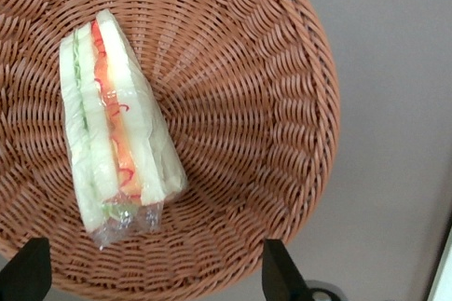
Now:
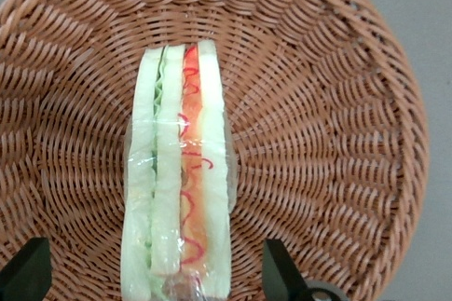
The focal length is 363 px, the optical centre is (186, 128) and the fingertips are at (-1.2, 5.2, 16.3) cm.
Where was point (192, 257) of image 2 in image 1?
[126, 180]
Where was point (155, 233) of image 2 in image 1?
[96, 174]
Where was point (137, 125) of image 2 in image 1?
[66, 101]
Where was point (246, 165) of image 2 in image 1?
[192, 114]
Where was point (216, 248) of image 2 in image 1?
[143, 167]
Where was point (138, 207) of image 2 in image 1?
[79, 160]
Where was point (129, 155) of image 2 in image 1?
[65, 125]
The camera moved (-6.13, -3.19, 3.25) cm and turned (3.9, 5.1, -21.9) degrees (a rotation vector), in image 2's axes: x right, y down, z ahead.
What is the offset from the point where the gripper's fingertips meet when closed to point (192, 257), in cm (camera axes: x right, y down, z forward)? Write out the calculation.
Match in image 1: (126, 180)
Lens distortion: small
With the camera's turn undone = (126, 180) rotated by (-3.9, -5.1, 21.9) degrees = (72, 173)
Shift in x = 72 - 192 = -120 px
Pixels from centre = 72 - 186 = -114 px
Depth = (focal length · move right - pixels from centre · move ahead) / shift = (363 · (-6.13) - (-114) · 3.25) / (-120) = (-2225.19 - (-370.5)) / (-120) = -1854.69 / (-120) = 15.5 cm
Right of the camera = (x - centre x) · depth / focal length = (192 - 186) · 15.5 / 363 = 0.3 cm
Down from the camera = (y - centre y) · depth / focal length = (257 - 128) · 15.5 / 363 = 5.5 cm
Offset = (right, down, depth) - fingertips = (0.3, 5.5, 15.5) - (-1.2, 5.2, 16.3) = (1.5, 0.3, -0.8) cm
Is that point where the fingertips would close? yes
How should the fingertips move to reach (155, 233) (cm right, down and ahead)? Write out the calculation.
Match in image 1: (96, 174)
Lens distortion: small
With the camera's turn undone = (96, 174) rotated by (-3.9, -5.1, 21.9) degrees = (45, 156)
Shift in x = 45 - 155 = -110 px
Pixels from centre = 45 - 186 = -141 px
Depth = (focal length · move right - pixels from centre · move ahead) / shift = (363 · (-6.13) - (-141) · 3.25) / (-110) = (-2225.19 - (-458.25)) / (-110) = -1766.94 / (-110) = 16.1 cm
Right of the camera = (x - centre x) · depth / focal length = (155 - 186) · 16.1 / 363 = -1.4 cm
Down from the camera = (y - centre y) · depth / focal length = (233 - 128) · 16.1 / 363 = 4.7 cm
Offset = (right, down, depth) - fingertips = (-1.4, 4.7, 16.1) - (-1.2, 5.2, 16.3) = (-0.2, -0.5, -0.2) cm
Is that point where the fingertips would close? yes
